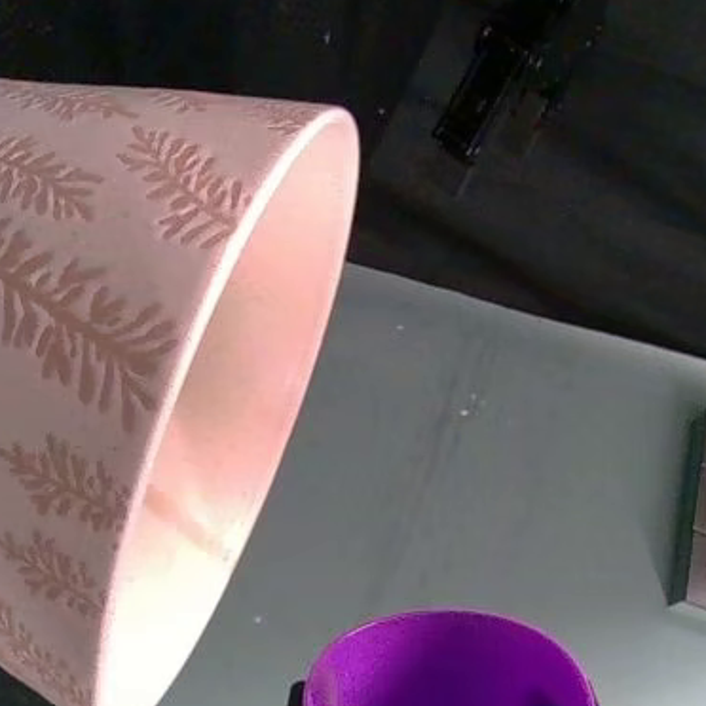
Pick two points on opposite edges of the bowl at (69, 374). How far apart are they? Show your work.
True size ≈ 9.9 cm
Edges: (20, 681), (79, 86)
Size in pixels = √((79 - 20)² + (681 - 86)²) = 598 px
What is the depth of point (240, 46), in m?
0.280
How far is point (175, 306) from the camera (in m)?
0.098
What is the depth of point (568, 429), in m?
0.921
